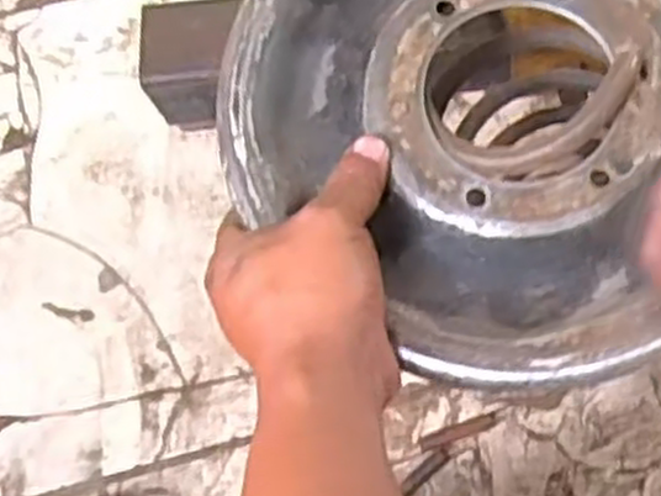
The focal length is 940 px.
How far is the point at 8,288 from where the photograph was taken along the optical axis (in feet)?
2.537

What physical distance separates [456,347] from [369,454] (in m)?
0.079

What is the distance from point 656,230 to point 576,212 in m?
0.042

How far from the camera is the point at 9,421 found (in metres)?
0.744

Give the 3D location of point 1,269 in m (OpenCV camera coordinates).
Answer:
(-0.237, 0.014, 0.777)

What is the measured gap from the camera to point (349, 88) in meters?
0.452

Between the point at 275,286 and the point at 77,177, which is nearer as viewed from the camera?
the point at 275,286

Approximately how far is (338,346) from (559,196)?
4.95 inches

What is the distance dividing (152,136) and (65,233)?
0.321 feet

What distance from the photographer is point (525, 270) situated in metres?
0.422

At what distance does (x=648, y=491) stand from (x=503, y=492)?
0.333ft

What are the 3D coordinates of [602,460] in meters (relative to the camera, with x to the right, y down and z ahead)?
(0.193, 0.152, 0.656)

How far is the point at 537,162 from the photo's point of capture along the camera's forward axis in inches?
16.39

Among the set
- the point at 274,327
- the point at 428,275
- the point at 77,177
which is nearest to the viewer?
the point at 274,327

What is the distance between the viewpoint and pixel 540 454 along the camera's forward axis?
66.5cm

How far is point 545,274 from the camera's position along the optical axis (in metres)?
0.422

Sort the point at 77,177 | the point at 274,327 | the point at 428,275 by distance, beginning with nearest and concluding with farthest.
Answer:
the point at 274,327 → the point at 428,275 → the point at 77,177

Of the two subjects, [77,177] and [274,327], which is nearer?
[274,327]

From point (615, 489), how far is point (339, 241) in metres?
0.374

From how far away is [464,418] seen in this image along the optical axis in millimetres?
683

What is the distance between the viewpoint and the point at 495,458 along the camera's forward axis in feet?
2.196

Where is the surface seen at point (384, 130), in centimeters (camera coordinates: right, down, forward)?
(2.5, -5.4, 43.5)

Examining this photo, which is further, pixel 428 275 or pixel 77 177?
pixel 77 177
